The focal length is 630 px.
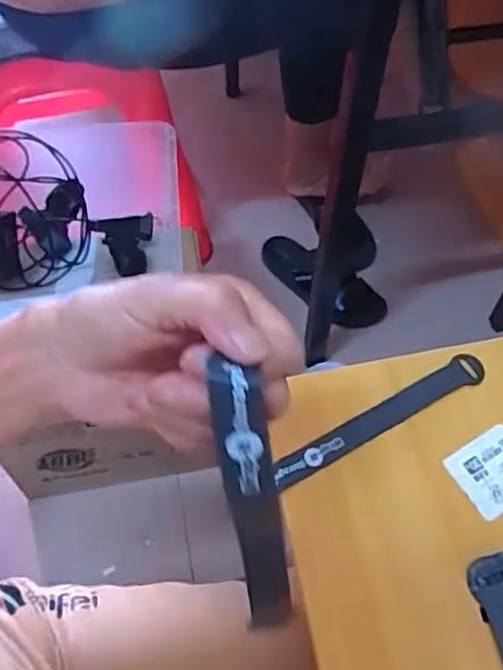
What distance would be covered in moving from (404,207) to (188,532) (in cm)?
74.2

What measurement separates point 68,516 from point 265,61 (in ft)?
3.34

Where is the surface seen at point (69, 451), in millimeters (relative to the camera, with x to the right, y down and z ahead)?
(-234, 147, 857)

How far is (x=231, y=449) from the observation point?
23.6 cm

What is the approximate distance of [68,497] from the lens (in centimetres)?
97.1

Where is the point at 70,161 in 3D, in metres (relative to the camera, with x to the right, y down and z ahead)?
(-0.228, -0.220, 0.785)

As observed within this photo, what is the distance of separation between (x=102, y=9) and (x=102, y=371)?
0.63 metres

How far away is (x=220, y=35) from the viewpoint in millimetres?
767

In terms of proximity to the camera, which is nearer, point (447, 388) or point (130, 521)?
point (447, 388)

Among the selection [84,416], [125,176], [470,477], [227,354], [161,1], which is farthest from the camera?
[125,176]

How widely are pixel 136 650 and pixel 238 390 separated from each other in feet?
1.13

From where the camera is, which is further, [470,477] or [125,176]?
[125,176]

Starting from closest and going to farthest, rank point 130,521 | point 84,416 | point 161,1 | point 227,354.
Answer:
1. point 227,354
2. point 84,416
3. point 161,1
4. point 130,521

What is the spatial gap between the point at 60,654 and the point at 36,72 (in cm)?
68.6

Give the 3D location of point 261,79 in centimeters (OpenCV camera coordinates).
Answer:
(2.4, -60.7, 143.2)

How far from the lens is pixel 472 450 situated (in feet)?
1.53

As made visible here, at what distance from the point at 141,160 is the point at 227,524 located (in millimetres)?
517

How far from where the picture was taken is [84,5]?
0.72 meters

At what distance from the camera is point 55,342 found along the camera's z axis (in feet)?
0.87

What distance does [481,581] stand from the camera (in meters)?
0.41

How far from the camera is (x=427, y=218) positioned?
1.25 meters

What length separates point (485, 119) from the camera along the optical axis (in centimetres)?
70.4

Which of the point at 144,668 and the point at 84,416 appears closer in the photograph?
the point at 84,416
